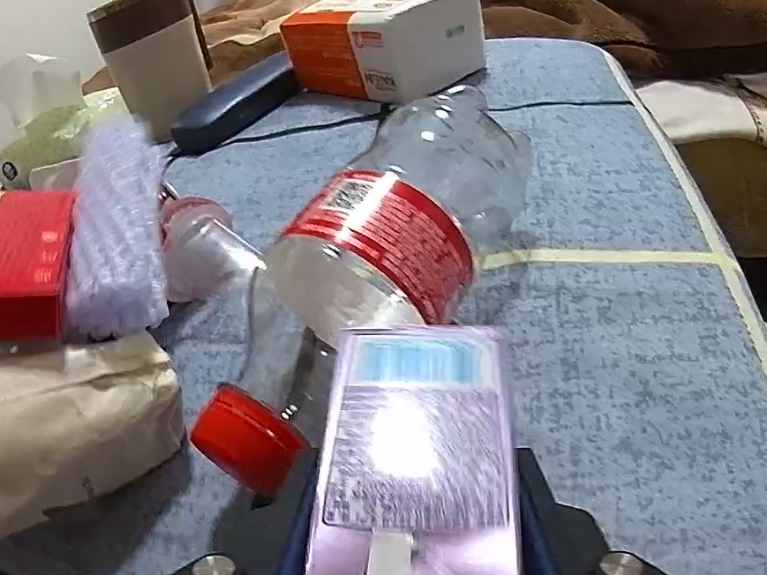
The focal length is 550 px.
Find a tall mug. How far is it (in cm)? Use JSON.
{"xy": [148, 34], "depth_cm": 34.4}
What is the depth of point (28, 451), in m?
0.123
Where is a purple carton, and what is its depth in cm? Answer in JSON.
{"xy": [413, 536], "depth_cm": 8.5}
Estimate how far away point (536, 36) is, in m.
0.568
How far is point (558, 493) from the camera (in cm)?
13.8
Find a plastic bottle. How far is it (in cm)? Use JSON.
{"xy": [388, 245], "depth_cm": 14.5}
